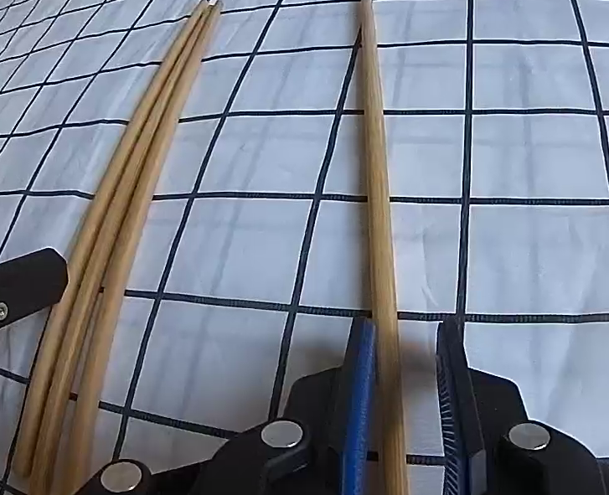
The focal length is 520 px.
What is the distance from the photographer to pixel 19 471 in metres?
0.142

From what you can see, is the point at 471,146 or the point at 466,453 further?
the point at 471,146

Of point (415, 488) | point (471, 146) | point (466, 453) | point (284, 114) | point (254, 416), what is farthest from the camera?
point (284, 114)

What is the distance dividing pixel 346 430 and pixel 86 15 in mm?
322

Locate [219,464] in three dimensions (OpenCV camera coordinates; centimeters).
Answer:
(-1.4, 3.3, 7.3)

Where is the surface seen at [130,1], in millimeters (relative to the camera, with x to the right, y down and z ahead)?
(-117, -151, 288)

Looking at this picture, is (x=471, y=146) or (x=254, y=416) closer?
(x=254, y=416)

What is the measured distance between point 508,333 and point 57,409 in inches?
5.46

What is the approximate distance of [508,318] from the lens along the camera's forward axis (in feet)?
0.418

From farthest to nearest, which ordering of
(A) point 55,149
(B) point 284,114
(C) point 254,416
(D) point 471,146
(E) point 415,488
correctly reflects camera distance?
1. (A) point 55,149
2. (B) point 284,114
3. (D) point 471,146
4. (C) point 254,416
5. (E) point 415,488

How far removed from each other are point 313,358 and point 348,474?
0.063 meters

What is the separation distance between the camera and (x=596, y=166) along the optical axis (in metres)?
0.142

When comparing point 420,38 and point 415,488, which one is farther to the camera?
point 420,38

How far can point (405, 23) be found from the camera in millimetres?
204

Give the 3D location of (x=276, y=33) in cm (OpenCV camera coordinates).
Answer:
(-1.5, -9.7, 22.2)

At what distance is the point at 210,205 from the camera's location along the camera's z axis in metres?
0.176

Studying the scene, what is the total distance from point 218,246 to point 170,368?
1.65 inches

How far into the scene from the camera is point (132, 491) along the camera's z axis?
0.069 metres

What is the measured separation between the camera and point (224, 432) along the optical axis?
0.134m

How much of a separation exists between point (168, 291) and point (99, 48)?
7.08 inches

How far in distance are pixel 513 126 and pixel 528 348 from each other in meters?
0.079

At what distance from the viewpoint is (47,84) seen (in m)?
0.263

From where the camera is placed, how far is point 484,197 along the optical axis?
0.488 ft
